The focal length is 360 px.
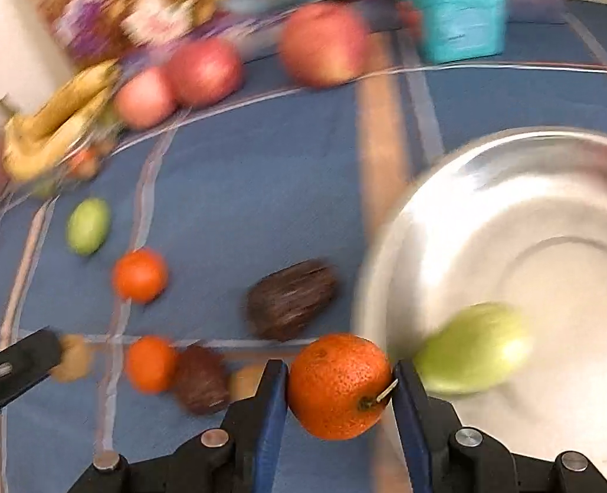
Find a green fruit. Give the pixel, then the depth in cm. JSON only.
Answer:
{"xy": [474, 356], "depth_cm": 13.4}

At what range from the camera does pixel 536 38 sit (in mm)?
255

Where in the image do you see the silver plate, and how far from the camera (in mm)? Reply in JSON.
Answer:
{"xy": [604, 203], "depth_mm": 165}

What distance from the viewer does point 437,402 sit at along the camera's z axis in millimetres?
86

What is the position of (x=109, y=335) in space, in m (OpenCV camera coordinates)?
(-0.154, 0.066, 0.249)

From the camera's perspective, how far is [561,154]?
172mm

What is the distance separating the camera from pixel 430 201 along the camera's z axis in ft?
0.595

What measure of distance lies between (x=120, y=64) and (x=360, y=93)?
1.017 ft

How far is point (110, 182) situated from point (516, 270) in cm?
37.7

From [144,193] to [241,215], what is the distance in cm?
12.1

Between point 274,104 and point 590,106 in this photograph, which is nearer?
point 590,106

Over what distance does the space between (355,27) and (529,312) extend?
246 millimetres

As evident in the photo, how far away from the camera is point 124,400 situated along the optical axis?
21.8cm

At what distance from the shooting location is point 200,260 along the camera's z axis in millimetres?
248

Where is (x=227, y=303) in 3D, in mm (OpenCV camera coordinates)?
(-48, 36, 225)

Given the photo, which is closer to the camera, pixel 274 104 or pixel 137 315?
pixel 137 315

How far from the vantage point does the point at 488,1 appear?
0.211 meters

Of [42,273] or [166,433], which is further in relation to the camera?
[42,273]

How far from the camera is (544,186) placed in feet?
0.599
